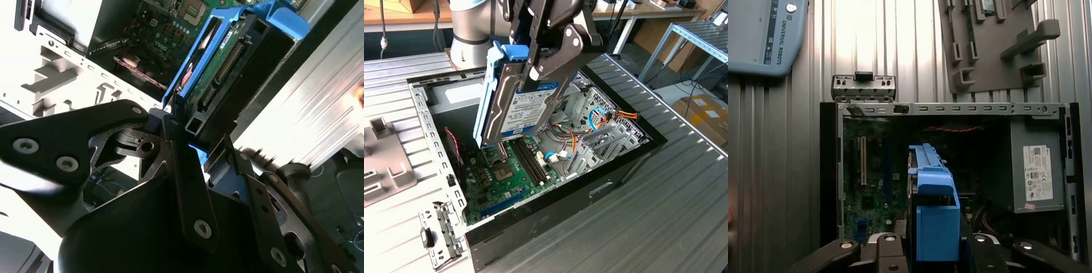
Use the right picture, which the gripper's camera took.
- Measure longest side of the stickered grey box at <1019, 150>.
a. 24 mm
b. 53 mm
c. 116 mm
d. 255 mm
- c. 116 mm
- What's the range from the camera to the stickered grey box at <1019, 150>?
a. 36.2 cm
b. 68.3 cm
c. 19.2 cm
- a. 36.2 cm
